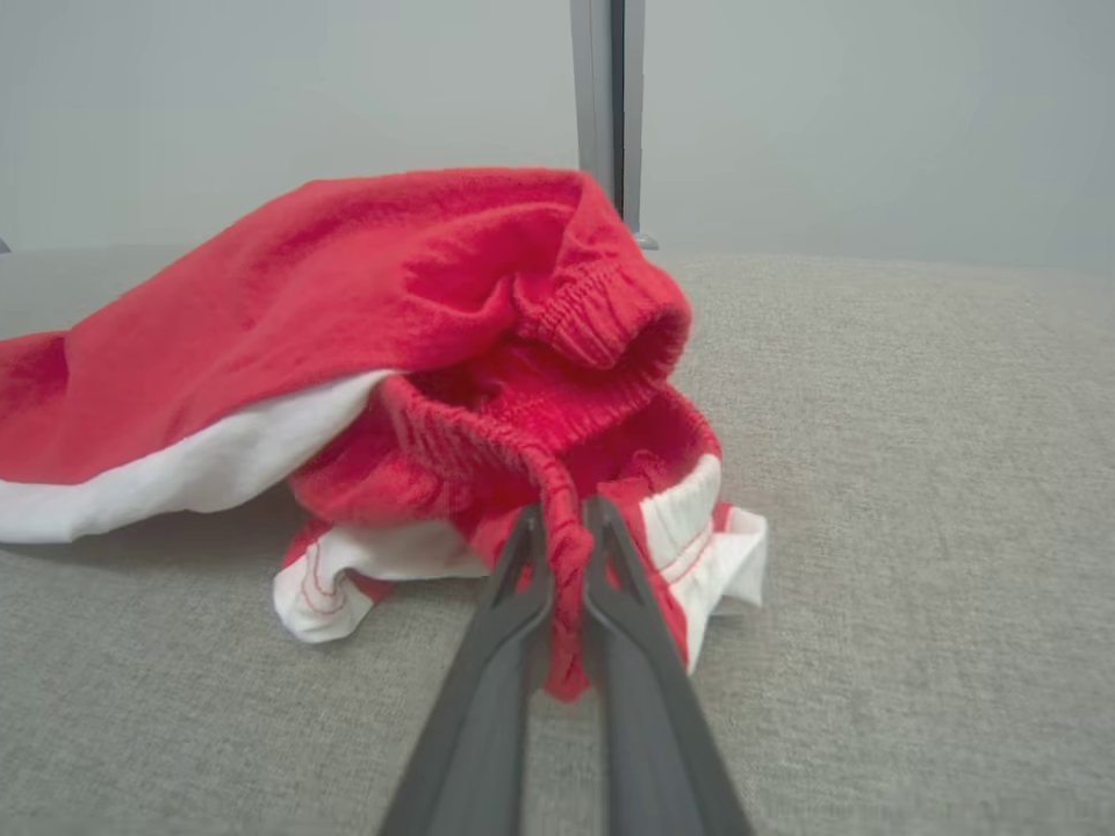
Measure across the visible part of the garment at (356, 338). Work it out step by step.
Actual size ≈ 12.0 cm
Endpoints: (291, 629), (393, 176)
Apparent size = √((393 - 291)² + (629 - 176)²) = 464 px
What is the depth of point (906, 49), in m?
0.48
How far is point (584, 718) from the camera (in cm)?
13.9
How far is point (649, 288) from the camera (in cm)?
11.1
